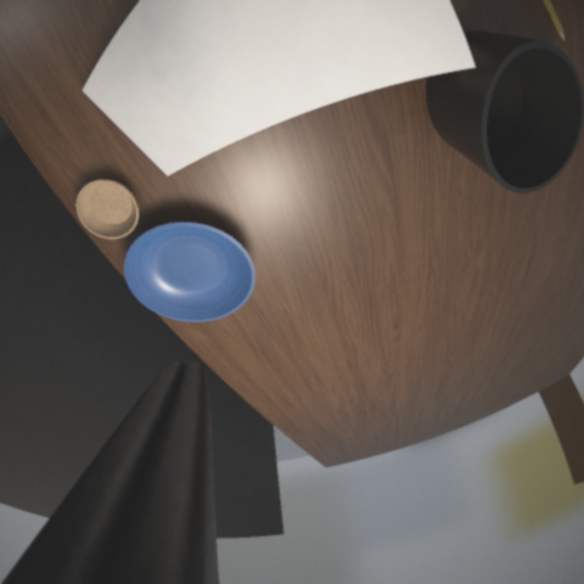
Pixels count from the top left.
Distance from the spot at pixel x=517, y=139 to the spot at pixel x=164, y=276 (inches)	14.5
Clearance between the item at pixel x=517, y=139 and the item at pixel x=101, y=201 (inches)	9.7
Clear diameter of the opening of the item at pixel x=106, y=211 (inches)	2.1
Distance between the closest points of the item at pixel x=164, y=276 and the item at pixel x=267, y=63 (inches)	1.5
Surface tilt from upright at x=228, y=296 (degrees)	50
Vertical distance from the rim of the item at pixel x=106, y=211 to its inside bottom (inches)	0.4
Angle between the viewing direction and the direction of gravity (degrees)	46
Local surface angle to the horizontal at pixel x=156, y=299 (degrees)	46
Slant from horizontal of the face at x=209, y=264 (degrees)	0
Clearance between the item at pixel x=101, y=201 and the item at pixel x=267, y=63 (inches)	1.2
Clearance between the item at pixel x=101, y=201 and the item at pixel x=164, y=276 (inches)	0.4
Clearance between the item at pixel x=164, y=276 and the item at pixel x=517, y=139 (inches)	7.6
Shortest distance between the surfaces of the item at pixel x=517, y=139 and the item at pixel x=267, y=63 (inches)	2.2
